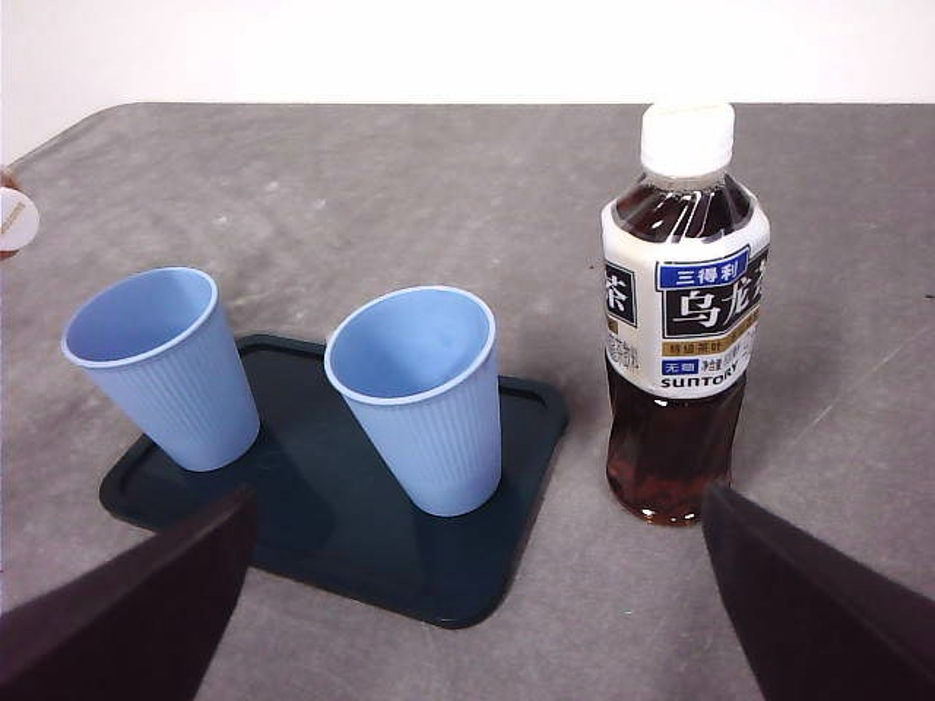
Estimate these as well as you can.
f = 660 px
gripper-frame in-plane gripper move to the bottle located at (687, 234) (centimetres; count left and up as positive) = -7.2, 2.6
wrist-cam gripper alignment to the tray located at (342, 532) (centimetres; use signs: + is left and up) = 7.6, -15.4
